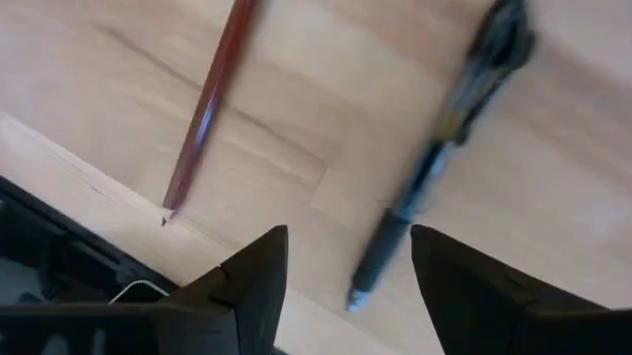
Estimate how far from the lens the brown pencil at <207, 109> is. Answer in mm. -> Roughly 130 millimeters.
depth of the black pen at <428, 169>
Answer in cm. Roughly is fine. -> That's 12 centimeters.
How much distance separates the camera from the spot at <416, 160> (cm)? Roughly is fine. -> Approximately 12 centimeters.
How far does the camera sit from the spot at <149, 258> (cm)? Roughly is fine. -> The depth is 17 centimeters.
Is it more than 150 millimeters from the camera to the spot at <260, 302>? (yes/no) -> no
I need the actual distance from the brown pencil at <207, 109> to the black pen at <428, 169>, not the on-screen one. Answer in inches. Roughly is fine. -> 3 inches or so.
